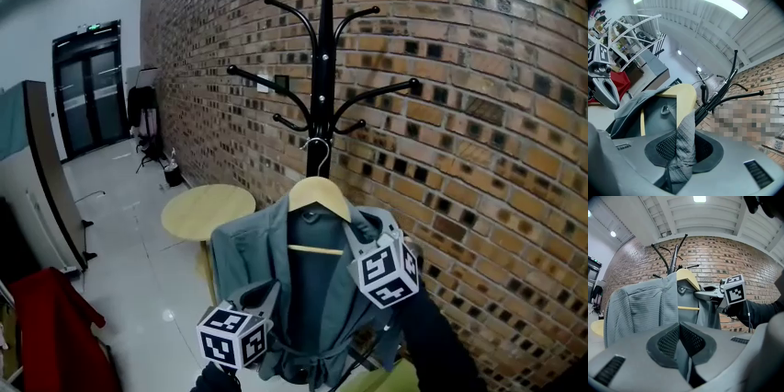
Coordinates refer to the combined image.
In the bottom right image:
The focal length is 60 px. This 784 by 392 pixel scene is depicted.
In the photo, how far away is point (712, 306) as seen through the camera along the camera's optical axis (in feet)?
0.766

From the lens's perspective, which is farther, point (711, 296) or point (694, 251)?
point (694, 251)

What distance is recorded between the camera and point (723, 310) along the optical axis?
0.692ft

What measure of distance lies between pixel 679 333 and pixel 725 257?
1053mm

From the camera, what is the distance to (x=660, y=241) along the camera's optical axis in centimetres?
110.0

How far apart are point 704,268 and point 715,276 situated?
6.66 inches

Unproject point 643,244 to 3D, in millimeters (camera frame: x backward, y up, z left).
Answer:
(-1099, 1477, 1200)

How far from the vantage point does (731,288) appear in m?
0.144

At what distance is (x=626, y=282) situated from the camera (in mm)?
876

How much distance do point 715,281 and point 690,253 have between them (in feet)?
1.827

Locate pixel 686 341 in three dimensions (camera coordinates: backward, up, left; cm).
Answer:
(-8.2, -8.0, -0.3)

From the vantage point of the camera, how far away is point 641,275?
32.59 inches

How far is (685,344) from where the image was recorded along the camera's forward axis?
8.5cm

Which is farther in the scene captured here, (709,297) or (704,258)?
(704,258)

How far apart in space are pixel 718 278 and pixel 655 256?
1.144 meters

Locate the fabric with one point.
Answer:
(639, 307)

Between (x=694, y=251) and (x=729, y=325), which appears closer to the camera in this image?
(x=729, y=325)

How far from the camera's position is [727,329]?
0.494m
